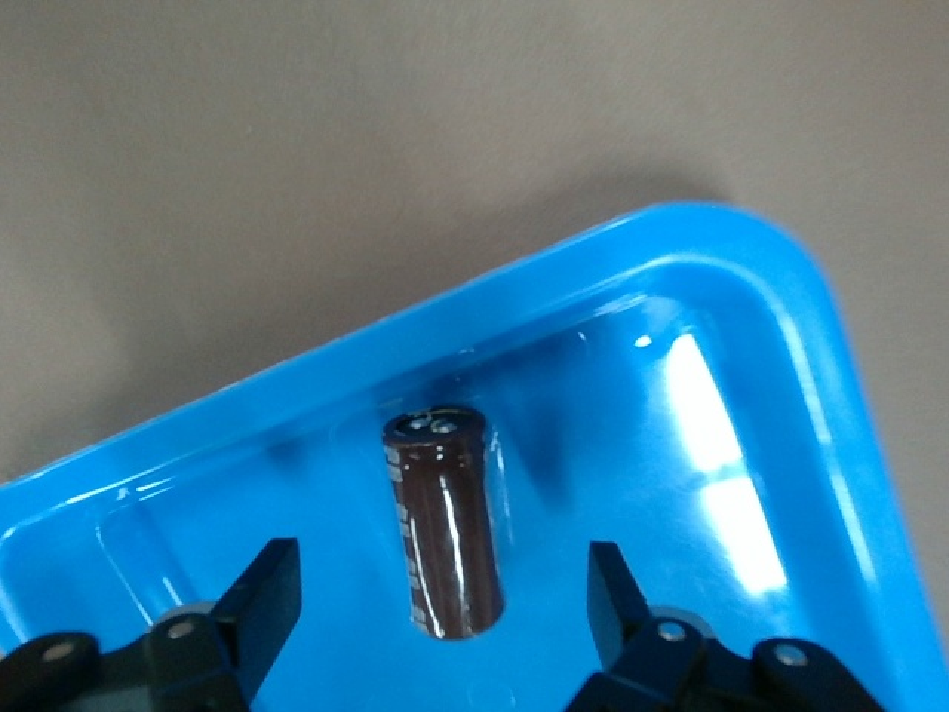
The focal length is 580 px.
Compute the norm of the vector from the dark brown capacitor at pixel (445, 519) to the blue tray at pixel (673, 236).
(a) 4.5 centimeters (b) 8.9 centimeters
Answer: b
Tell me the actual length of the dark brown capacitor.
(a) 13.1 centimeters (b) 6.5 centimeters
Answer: b
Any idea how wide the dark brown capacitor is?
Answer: 2.4 centimeters
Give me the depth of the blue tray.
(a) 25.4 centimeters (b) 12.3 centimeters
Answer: b
